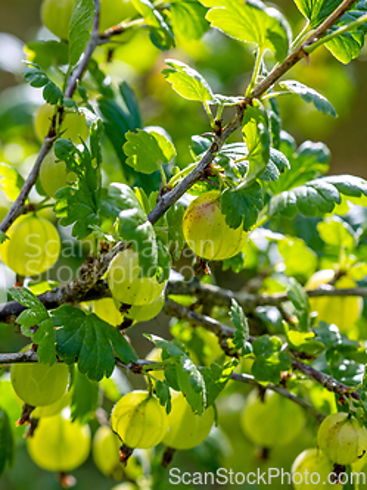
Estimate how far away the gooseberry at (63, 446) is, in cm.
87.5
